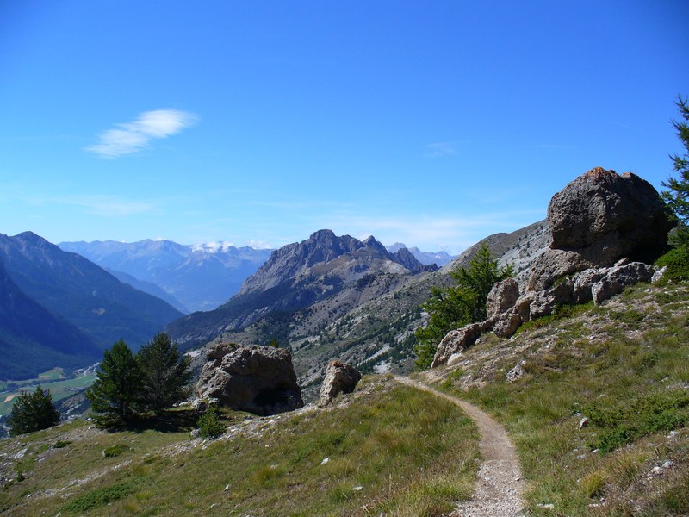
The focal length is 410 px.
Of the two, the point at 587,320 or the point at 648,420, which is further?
the point at 587,320

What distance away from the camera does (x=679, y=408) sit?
427 inches

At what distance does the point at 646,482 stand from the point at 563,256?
26.5 meters

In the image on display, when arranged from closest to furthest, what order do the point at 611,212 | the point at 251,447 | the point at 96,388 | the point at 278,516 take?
the point at 278,516, the point at 251,447, the point at 611,212, the point at 96,388

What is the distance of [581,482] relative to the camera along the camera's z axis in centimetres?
866

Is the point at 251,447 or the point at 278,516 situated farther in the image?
the point at 251,447

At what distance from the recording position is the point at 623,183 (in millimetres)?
30359

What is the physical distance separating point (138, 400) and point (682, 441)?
48102 millimetres

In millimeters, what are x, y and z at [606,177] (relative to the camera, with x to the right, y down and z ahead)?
(19523, -6059, 30375)

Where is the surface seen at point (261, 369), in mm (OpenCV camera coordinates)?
(-9987, 13299, 49031)

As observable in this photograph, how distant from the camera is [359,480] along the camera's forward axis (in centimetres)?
1380

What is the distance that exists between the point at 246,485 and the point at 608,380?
49.7 ft

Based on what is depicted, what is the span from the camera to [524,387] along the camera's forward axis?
18.8 m

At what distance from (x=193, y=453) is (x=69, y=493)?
842 centimetres

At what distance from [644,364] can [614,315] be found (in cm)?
693

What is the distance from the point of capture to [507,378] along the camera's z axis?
2086 cm

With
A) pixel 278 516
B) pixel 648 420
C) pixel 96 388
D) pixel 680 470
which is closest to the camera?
pixel 680 470

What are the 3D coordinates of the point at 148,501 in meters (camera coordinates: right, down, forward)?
(-9.26, 11.50, 19.28)

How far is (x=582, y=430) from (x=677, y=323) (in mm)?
10739

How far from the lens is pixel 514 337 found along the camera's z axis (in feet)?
89.9

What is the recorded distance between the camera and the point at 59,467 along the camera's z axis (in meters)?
33.6

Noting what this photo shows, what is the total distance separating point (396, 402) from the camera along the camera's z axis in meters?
20.8

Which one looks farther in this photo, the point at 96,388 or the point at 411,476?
the point at 96,388
